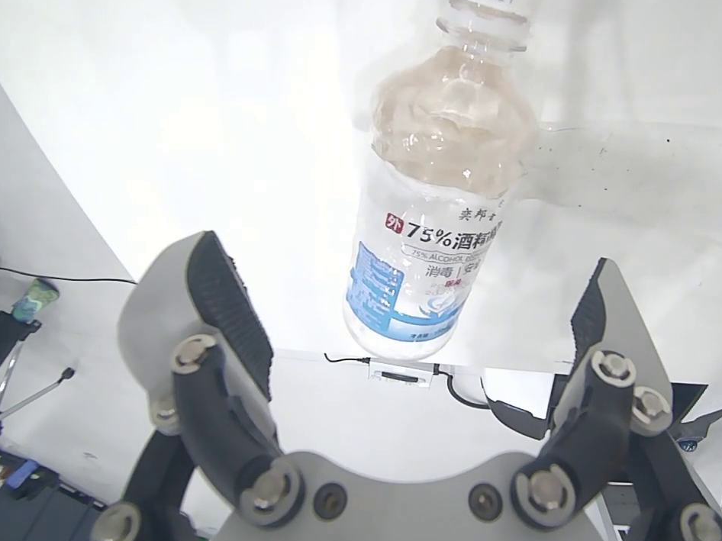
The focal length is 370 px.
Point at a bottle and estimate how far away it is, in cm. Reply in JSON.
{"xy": [453, 127], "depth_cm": 12.6}
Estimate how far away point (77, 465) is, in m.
3.047
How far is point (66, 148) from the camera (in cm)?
21.0
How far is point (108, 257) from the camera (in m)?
1.268
